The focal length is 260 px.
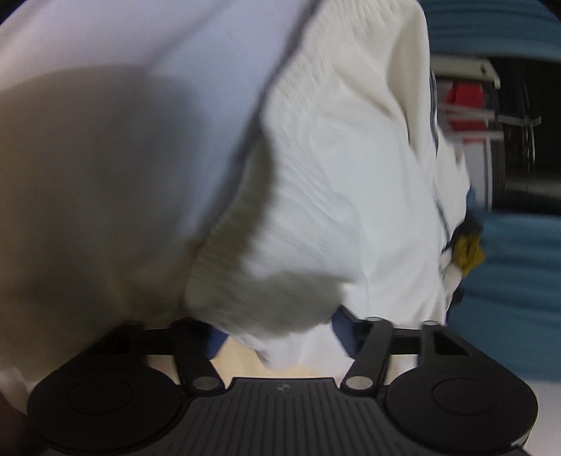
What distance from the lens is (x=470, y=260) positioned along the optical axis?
1.21m

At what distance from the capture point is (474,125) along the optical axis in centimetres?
112.0

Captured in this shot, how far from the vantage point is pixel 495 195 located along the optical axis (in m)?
1.35

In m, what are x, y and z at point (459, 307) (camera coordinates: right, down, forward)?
(1.386, 0.490, 1.720)

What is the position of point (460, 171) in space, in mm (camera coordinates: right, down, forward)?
(325, -135, 395)

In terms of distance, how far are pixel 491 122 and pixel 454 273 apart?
33.94 inches

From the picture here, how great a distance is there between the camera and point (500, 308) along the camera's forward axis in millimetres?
1464

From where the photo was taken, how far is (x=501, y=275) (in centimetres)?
139.6

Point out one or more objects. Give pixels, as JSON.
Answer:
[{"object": "white ribbed garment", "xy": [337, 196]}]

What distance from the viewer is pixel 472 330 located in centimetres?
171.0

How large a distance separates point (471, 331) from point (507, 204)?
42.25 inches

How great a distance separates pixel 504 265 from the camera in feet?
4.46

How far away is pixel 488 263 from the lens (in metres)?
1.44

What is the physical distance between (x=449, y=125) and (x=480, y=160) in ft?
1.05

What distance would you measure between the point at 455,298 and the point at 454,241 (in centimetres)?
43.7
